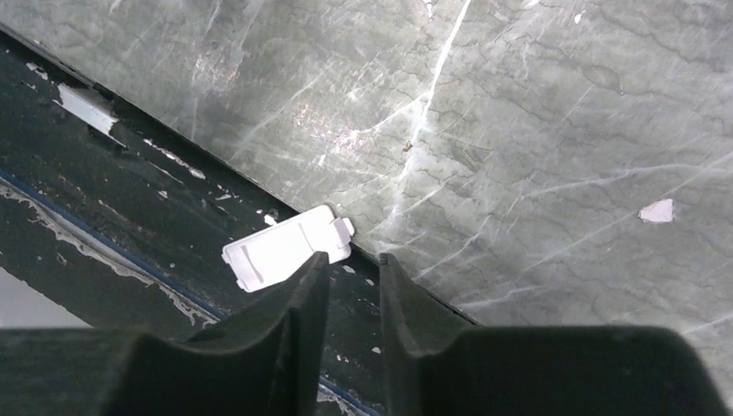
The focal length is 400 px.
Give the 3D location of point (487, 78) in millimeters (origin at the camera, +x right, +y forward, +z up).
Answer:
(40, 131, 43)

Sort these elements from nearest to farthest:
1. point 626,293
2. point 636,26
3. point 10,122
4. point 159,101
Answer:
point 636,26, point 626,293, point 159,101, point 10,122

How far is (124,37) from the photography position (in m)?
0.157

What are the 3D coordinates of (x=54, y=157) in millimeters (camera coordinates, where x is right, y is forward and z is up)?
(-147, 185, 24)

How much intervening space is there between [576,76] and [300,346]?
0.376ft

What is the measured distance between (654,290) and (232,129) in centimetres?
17.0

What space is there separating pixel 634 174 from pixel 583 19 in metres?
0.052

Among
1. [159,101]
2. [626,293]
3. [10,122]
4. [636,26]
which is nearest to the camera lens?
[636,26]

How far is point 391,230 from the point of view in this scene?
157 millimetres

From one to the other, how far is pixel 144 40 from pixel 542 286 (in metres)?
0.182

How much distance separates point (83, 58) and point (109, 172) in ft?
0.159

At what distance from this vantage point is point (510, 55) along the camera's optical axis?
0.127 meters

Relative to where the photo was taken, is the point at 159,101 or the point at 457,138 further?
the point at 159,101

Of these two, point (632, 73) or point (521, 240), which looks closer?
point (632, 73)

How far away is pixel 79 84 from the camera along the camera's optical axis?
0.174 meters

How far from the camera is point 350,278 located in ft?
0.551

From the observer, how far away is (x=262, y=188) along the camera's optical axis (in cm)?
16.6

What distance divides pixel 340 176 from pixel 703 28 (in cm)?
12.2

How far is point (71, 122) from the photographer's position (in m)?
0.176

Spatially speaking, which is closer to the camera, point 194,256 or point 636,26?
point 636,26

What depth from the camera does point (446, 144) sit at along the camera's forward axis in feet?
0.462

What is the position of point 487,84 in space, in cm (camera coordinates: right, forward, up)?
(4.0, 13.1, 4.1)

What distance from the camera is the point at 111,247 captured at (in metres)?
0.193
